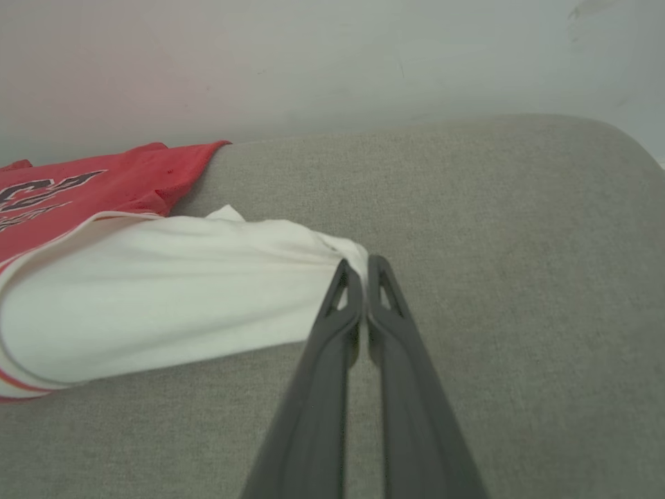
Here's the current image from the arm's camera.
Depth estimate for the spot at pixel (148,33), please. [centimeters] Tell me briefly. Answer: Along the camera's viewing axis, the spot at pixel (148,33) is 35.3cm out.
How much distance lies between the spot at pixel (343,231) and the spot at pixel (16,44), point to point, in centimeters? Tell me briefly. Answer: distance from the spot at pixel (343,231) to the spot at pixel (16,44) is roughly 40.8cm
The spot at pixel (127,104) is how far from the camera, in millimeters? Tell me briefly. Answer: The range from the camera to the spot at pixel (127,104) is 424mm.
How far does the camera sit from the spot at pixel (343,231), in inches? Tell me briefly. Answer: The distance between the lens and the spot at pixel (343,231) is 9.7in.
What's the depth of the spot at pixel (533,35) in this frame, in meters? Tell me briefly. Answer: The spot at pixel (533,35) lies at roughly 0.354m from the camera.
